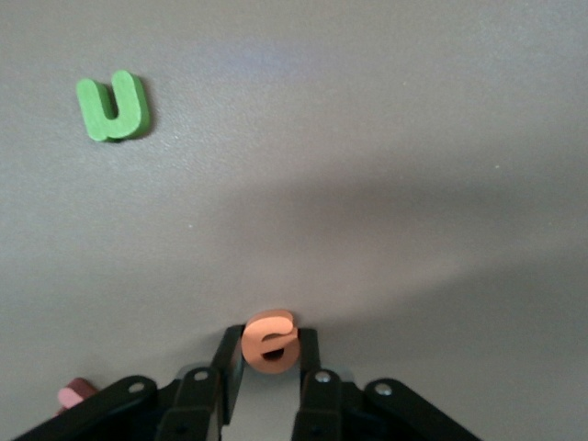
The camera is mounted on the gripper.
**Give me the depth of the point at (368, 16). Report lengths in m. No need to be exact.**
Approximately 0.14 metres.

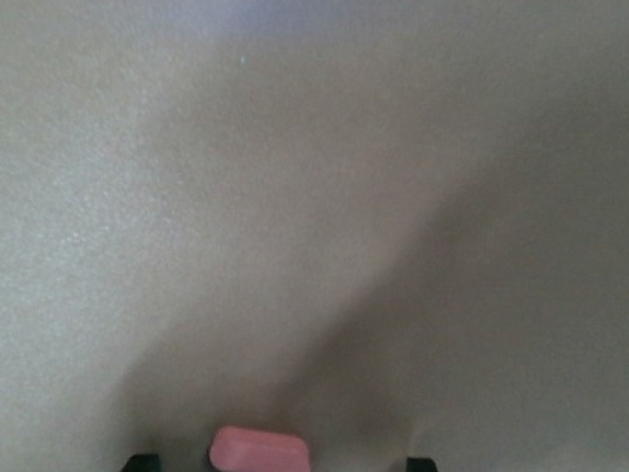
**Give me the depth of the point at (150, 14). Report lengths in m. No need to be exact.**
Approximately 0.14 metres.

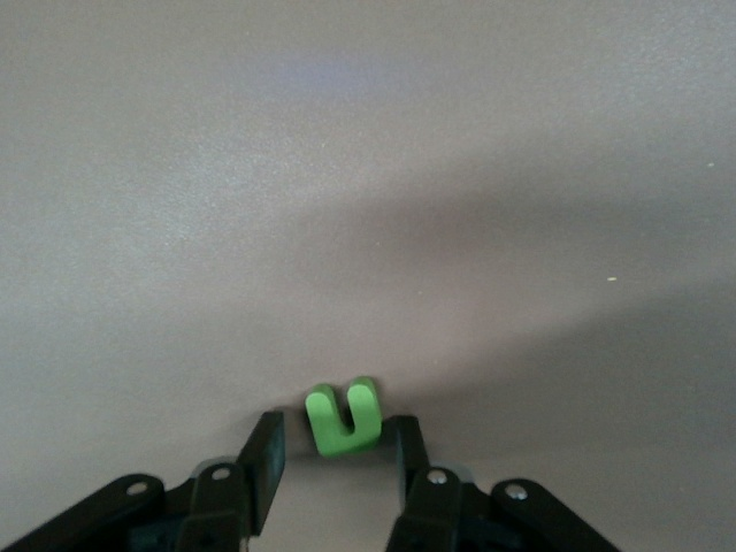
**Give me the depth of the point at (424, 39). Report lengths in m. No need to be exact.**
Approximately 0.14 metres.

